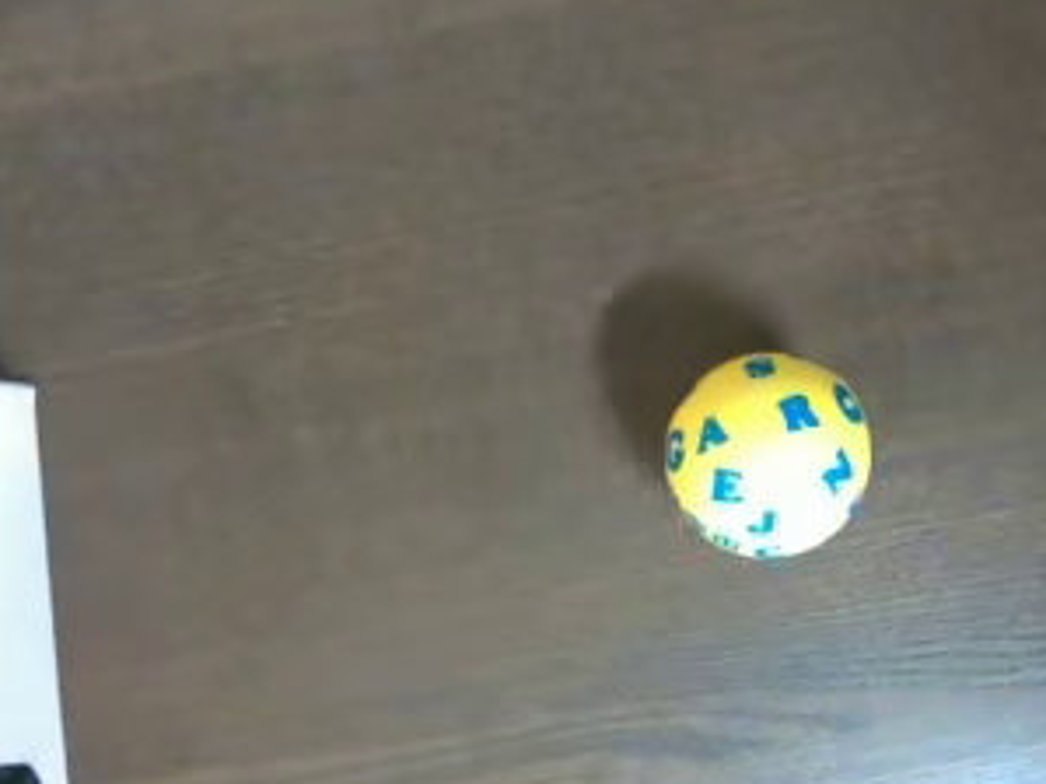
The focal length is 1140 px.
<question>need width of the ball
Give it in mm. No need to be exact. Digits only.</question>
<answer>64</answer>
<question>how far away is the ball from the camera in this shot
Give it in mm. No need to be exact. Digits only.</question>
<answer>344</answer>
